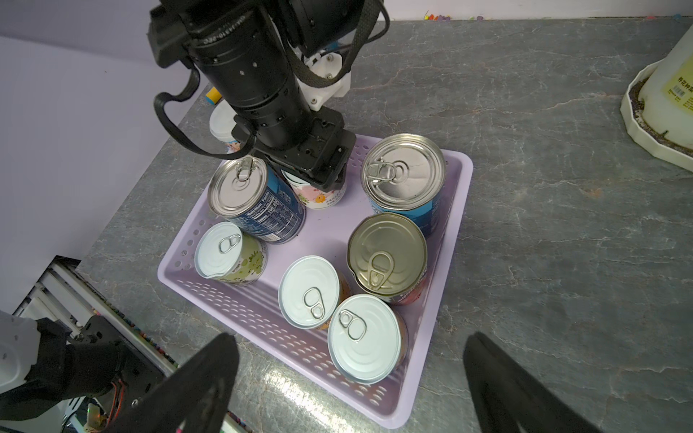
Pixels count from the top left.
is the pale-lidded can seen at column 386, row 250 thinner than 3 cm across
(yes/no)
No
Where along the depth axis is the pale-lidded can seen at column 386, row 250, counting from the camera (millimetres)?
225
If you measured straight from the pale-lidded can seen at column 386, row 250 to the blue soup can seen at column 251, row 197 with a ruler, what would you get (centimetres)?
16.9
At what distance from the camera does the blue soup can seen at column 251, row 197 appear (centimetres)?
28.7
